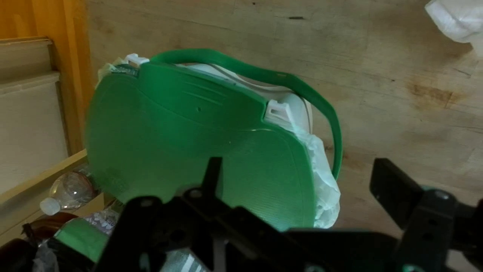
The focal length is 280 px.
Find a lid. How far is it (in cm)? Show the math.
Pixel: (49, 204)
Edges: (45, 198), (54, 214)
Span in pixels = sqrt((54 - 45)^2 + (214 - 198)^2) = 18 px
Physical span ≈ 2.9 cm
Depth = focal length * physical span / span in pixels = 280 * 2.9 / 18 = 45.1 cm
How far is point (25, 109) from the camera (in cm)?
164.9
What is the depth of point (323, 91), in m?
0.43
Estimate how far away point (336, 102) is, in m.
0.43
